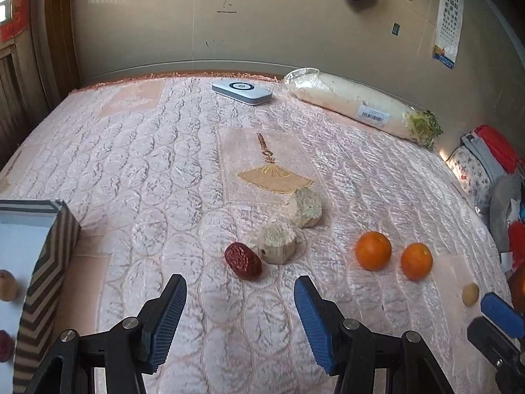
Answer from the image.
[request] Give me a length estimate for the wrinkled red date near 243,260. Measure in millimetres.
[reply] 29 mm.
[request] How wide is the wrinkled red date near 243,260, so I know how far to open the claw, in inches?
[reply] 0.7 in.
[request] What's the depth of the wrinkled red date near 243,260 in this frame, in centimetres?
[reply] 14.6 cm.
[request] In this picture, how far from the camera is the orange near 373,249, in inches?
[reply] 6.0 in.
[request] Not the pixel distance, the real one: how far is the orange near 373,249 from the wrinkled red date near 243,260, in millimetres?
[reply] 102 mm.
